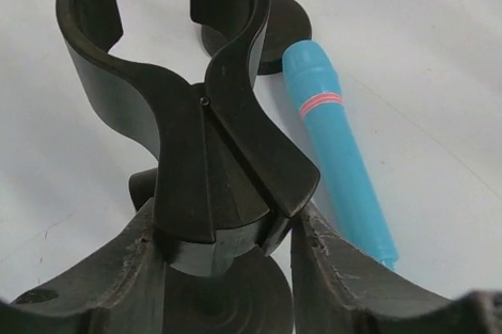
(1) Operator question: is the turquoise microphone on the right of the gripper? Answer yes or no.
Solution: yes
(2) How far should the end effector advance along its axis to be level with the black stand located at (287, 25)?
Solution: 304mm
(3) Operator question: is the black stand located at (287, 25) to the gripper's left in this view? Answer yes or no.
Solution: no
